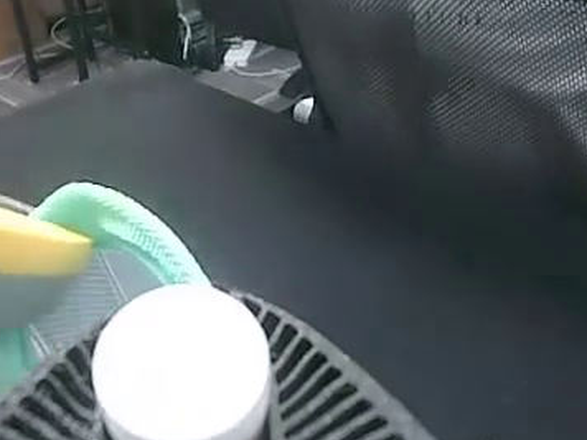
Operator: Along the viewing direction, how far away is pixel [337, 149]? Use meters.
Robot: ~0.590 meters.
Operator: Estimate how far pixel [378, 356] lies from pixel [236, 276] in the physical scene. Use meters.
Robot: ~0.108 meters.
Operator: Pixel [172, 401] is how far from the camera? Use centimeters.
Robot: ~10.1 centimeters.
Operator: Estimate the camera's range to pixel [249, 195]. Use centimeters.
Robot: ~54.4 centimeters.
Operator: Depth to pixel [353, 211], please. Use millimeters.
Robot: ~522 millimeters.
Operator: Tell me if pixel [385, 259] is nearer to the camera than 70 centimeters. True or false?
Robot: True.
